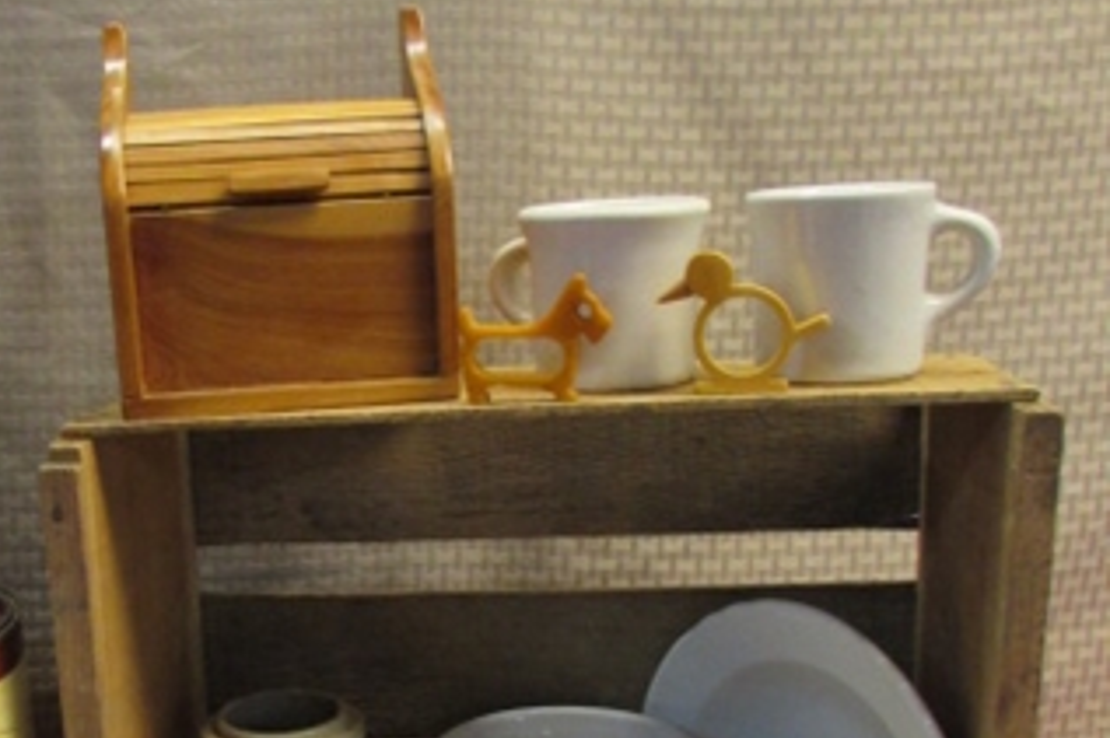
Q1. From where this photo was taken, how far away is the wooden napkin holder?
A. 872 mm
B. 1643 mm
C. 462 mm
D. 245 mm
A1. A. 872 mm

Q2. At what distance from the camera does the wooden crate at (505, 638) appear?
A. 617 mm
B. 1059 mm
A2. B. 1059 mm

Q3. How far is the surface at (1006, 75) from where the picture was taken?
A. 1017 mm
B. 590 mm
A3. A. 1017 mm

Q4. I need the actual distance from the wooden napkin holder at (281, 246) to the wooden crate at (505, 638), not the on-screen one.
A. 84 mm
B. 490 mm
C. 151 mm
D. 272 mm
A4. D. 272 mm

